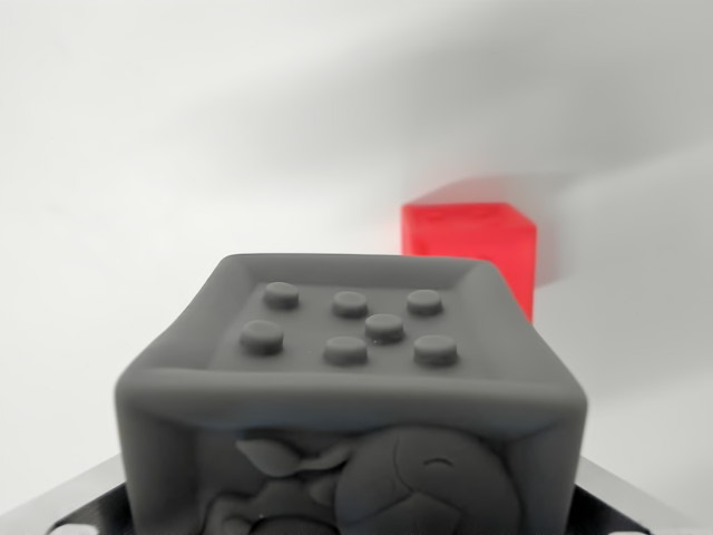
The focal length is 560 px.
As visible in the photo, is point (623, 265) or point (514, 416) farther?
point (623, 265)

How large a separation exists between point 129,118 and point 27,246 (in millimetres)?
88

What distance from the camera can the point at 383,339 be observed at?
8.3 centimetres

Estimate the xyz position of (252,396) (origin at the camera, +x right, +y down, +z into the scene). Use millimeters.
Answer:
(-14, 16, 70)

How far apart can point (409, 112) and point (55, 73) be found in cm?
16.9

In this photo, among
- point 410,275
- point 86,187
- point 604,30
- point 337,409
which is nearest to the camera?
point 337,409

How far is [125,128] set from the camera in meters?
0.276

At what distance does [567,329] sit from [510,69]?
0.453 ft

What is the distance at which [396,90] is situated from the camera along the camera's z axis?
269 millimetres

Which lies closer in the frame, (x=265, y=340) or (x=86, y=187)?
(x=265, y=340)

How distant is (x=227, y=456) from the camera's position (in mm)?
73

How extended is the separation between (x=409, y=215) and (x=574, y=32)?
0.113 m

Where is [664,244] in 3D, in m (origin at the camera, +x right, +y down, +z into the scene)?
(0.153, -0.013, 0.291)

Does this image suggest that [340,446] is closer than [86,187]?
Yes

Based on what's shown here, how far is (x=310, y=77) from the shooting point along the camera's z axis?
0.880 ft

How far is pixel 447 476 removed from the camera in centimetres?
7.2

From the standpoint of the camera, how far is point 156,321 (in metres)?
0.306

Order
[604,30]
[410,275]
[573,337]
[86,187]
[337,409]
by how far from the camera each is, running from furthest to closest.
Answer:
[573,337] → [86,187] → [604,30] → [410,275] → [337,409]

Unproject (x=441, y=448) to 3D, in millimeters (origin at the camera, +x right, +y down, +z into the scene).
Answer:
(10, 23, 71)

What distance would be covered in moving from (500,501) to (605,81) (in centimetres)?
24.6

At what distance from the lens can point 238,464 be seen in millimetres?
73

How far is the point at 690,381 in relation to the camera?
1.029ft

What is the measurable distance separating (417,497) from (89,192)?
26.7 centimetres
